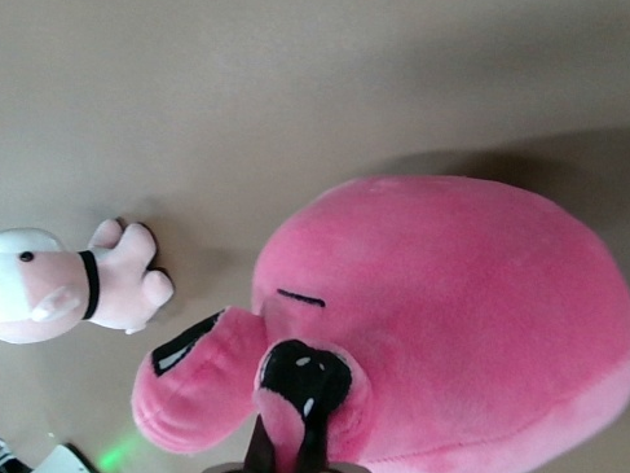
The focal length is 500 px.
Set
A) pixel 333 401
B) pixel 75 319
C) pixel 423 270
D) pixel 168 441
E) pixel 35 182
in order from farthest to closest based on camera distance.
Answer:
pixel 35 182, pixel 75 319, pixel 423 270, pixel 168 441, pixel 333 401

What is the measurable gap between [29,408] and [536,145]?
1.32 m

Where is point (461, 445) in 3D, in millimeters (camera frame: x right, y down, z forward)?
(50, 71, 166)

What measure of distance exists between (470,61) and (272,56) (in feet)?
0.48

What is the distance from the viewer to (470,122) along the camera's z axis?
0.970ft

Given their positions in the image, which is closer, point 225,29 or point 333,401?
point 333,401

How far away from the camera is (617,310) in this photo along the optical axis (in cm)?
20.0

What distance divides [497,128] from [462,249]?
121 mm

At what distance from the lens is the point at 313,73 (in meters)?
0.35

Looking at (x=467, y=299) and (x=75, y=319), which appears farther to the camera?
(x=75, y=319)

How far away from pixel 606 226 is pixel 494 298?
12.9cm

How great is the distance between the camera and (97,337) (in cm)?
76.4

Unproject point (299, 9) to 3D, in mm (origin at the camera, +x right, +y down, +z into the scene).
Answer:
(-10, -148, 334)

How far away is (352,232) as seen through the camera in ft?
0.67

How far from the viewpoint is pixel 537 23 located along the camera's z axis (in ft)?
0.84

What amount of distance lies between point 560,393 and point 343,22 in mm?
248

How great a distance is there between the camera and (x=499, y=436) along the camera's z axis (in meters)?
0.17

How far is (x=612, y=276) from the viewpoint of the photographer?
0.21 metres

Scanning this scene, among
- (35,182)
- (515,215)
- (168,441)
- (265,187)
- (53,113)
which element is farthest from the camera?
(35,182)

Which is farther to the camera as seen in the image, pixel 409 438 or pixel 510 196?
pixel 510 196

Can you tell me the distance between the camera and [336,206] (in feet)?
0.72

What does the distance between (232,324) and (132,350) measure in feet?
1.91

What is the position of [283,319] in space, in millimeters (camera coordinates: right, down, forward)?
(-12, 31, 189)
